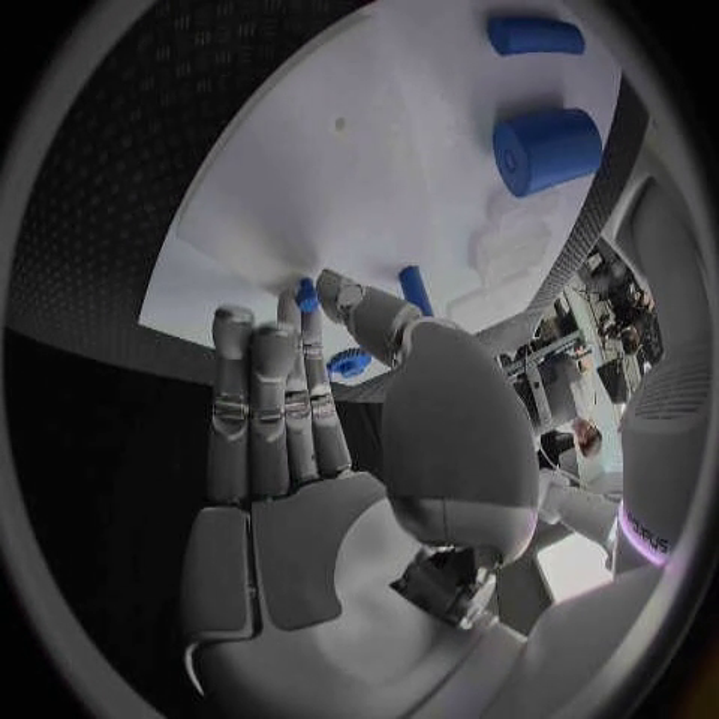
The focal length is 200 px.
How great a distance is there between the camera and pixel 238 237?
0.309 feet

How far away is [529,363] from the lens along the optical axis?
0.978 m

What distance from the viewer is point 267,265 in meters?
0.118

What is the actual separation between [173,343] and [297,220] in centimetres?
18.5

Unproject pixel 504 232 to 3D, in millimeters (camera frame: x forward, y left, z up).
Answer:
(128, -126, 84)

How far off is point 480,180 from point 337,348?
0.672 ft

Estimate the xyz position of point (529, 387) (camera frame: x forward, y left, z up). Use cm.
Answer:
(104.0, -117.6, -15.5)

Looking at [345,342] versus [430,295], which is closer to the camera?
[430,295]

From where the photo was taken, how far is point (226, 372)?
0.076 m

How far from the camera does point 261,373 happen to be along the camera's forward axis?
79mm

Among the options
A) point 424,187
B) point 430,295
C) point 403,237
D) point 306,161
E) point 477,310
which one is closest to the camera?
point 306,161

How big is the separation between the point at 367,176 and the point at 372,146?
0.045ft

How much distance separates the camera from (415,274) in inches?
5.30

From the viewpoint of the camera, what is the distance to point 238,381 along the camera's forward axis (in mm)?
78

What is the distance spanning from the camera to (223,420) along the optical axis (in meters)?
0.072

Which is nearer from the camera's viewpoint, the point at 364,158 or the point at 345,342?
the point at 364,158

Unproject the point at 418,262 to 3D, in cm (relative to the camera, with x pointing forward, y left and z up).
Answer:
(15.0, -5.2, 6.2)

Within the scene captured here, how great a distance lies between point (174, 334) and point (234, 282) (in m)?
0.090

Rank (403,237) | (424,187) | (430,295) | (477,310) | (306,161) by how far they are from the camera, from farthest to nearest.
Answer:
(477,310)
(430,295)
(403,237)
(424,187)
(306,161)

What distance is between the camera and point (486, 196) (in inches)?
4.00

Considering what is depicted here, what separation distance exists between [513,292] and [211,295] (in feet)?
1.100

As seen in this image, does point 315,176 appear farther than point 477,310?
No

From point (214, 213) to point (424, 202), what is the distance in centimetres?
11.7
